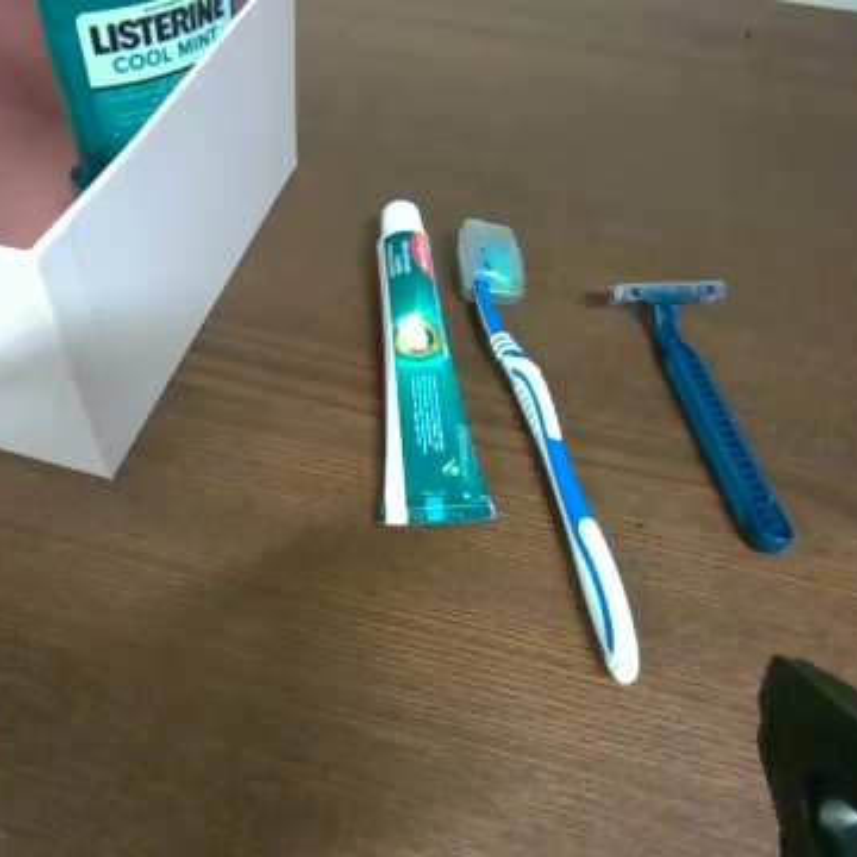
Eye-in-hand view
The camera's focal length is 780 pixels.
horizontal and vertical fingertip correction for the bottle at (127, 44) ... 7.6 centimetres left, then 8.1 centimetres up
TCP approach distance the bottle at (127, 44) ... 21.3 centimetres
